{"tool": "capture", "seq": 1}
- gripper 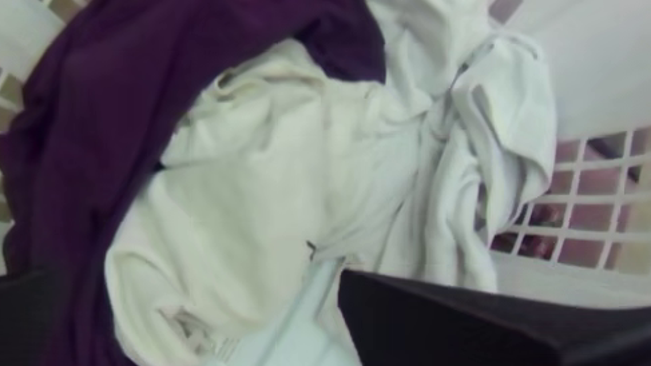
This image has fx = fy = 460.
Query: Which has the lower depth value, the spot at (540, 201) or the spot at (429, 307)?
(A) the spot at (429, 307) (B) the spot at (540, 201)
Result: A
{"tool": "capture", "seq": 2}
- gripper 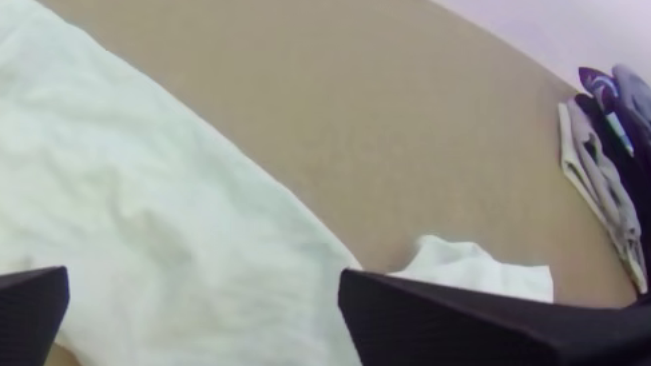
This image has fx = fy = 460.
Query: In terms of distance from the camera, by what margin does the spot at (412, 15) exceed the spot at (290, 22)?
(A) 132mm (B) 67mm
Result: A
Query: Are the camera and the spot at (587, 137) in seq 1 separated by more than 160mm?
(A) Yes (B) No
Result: A
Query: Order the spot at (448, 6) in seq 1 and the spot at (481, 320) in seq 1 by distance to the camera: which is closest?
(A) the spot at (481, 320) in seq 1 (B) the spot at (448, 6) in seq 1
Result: A
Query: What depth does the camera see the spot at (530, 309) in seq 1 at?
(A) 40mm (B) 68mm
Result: B
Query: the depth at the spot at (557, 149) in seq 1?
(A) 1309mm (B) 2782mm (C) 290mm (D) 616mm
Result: C
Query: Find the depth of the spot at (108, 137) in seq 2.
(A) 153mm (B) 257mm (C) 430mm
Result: B
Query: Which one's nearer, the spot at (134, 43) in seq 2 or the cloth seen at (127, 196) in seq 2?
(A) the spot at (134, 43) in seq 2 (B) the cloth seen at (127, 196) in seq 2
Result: B
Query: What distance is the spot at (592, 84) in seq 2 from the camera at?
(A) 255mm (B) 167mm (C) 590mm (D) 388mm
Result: C
